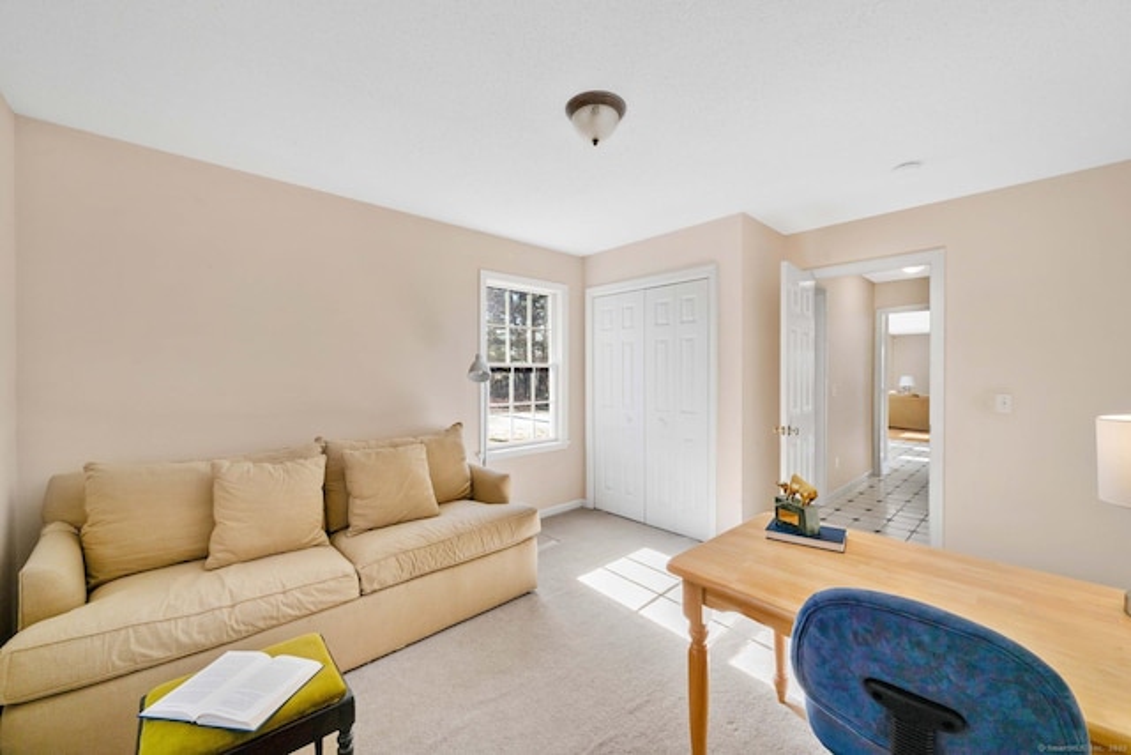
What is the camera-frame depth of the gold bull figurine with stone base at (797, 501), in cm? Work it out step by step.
Edges: (798, 474), (798, 534)
Actual size across the line of sight ≈ 22.9 cm
Size in pixels = 534 - 474 = 60 px
Focal length ≈ 440 px
Depth = focal length × actual size / size in pixels = 440 × 22.9 / 60 = 167.9 cm
